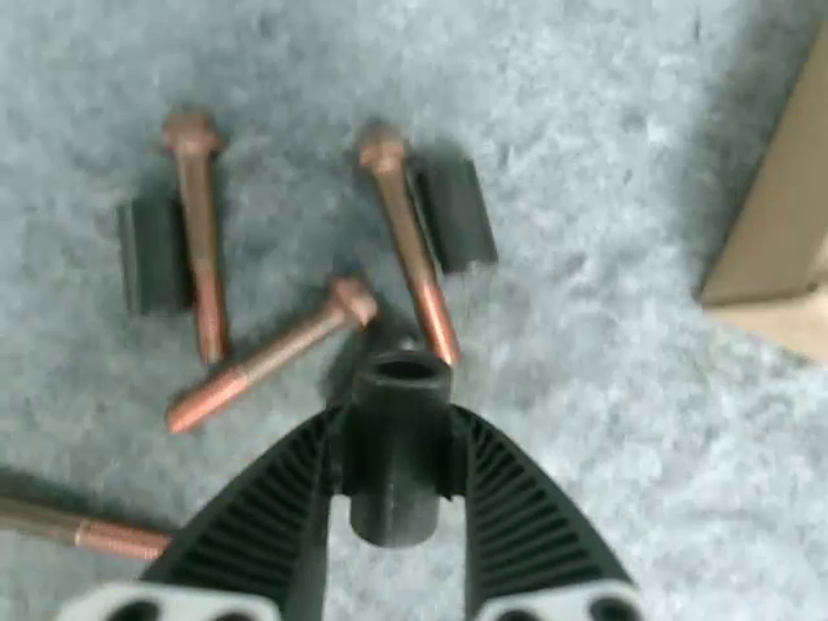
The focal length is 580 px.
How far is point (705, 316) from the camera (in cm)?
19.1
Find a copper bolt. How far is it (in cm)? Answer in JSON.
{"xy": [349, 307], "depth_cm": 17.7}
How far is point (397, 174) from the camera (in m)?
0.180
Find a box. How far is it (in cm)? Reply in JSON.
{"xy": [766, 287], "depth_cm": 15.7}
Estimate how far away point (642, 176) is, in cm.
19.3
